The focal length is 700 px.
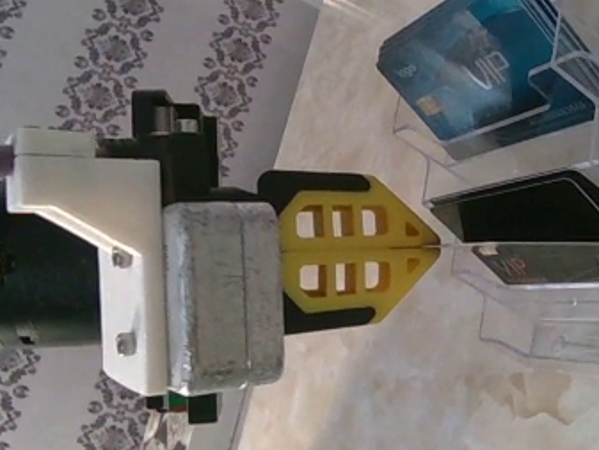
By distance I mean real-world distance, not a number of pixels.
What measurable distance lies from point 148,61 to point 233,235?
0.722 m

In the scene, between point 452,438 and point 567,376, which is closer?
point 567,376

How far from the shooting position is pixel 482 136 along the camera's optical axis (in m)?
0.270

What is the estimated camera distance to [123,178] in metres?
0.153

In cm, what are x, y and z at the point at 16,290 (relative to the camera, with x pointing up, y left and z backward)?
(-2.0, 8.4, -21.9)

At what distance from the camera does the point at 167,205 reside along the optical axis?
156 mm

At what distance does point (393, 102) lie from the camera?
1.825ft

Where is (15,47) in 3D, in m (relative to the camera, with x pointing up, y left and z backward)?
(0.190, 0.302, -0.782)

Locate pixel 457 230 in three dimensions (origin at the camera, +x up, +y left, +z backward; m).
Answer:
(-0.002, -0.066, -0.286)

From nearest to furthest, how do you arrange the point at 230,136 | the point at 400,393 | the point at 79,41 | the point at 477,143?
the point at 477,143 → the point at 400,393 → the point at 79,41 → the point at 230,136

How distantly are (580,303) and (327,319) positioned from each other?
13.4 centimetres

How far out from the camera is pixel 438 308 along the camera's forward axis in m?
0.399

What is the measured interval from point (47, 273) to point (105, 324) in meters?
0.054

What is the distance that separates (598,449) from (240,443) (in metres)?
0.407

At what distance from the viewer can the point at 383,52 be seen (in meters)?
0.280

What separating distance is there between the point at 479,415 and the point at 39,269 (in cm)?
21.7

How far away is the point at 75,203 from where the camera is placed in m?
0.150

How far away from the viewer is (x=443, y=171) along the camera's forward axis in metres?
0.296

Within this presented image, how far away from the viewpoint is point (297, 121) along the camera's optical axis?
779mm

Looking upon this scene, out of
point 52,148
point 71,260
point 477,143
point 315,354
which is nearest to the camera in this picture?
point 52,148

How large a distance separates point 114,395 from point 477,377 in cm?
54.1

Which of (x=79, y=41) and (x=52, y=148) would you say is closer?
(x=52, y=148)

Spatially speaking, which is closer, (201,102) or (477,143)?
(477,143)
